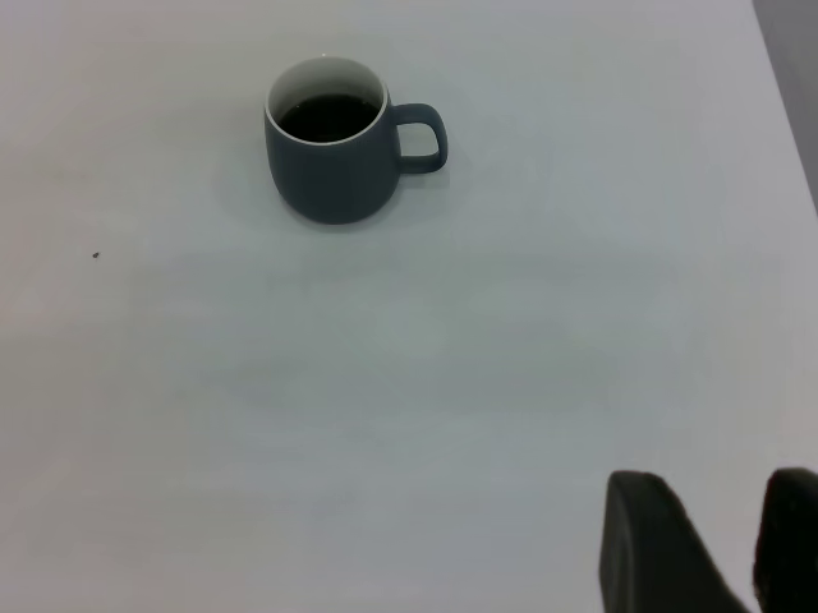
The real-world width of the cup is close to 4.0 in.
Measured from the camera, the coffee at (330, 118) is 22.0 in away.
